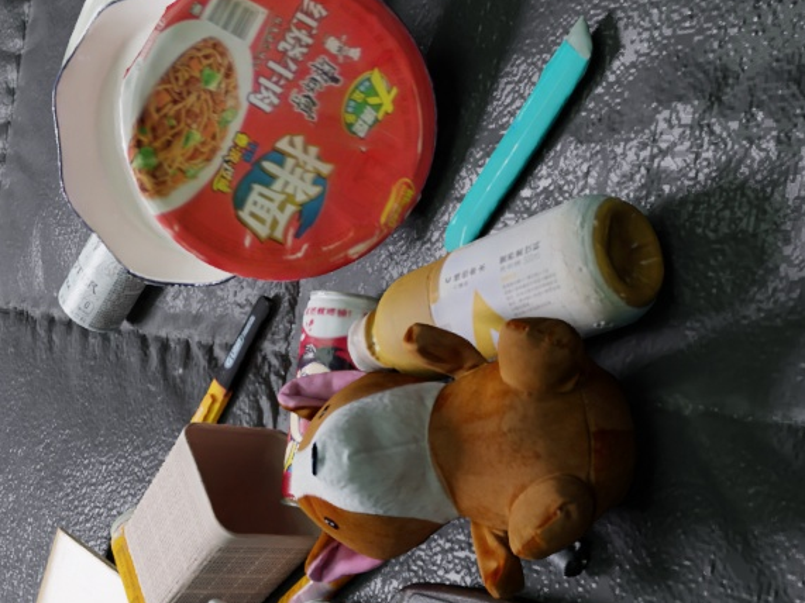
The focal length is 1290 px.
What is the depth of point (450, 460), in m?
0.601
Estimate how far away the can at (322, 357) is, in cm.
79.7
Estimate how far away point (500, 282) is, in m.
0.661
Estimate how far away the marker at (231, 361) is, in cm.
92.7
